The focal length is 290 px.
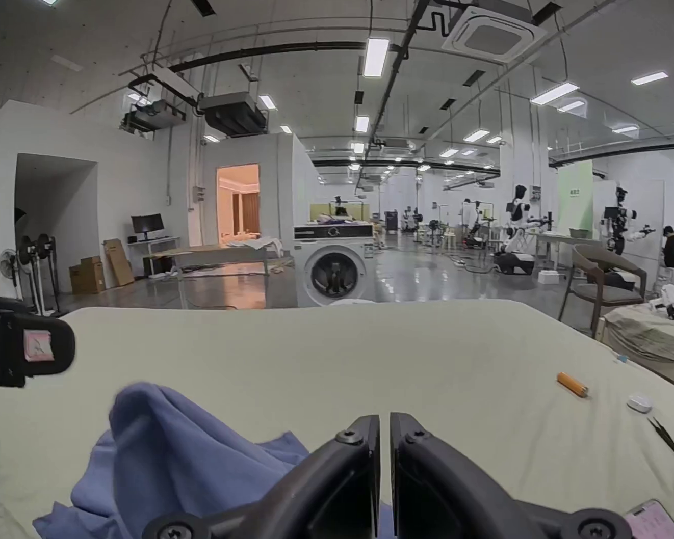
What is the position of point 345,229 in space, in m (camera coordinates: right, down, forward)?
(0.061, -0.292, 2.107)

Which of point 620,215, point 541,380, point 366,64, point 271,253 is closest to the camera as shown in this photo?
point 541,380

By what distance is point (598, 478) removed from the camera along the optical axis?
0.624 feet

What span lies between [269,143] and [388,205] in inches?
143.13

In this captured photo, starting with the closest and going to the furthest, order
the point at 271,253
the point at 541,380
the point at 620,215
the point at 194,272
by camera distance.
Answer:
the point at 541,380, the point at 271,253, the point at 620,215, the point at 194,272

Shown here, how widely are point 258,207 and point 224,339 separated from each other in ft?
21.67

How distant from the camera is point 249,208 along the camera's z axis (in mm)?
7238

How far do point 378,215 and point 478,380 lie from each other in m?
8.02

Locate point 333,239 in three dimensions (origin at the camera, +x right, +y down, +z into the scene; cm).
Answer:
(-2.7, -21.7, 210.8)

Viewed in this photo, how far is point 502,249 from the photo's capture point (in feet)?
14.84

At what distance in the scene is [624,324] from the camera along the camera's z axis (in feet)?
3.04

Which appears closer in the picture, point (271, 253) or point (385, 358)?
point (385, 358)

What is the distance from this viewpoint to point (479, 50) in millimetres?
2844

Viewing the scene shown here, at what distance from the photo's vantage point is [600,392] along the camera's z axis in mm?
354

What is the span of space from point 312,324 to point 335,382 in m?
0.34

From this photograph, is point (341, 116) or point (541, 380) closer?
point (541, 380)

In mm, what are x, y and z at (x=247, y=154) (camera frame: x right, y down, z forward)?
(-2280, -2827, 6721)

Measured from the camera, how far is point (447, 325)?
780mm

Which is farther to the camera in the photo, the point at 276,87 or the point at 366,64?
the point at 276,87

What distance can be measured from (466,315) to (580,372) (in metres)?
0.44

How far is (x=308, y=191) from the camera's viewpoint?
7918mm

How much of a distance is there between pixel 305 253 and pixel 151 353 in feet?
4.98

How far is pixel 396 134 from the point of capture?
8439 millimetres
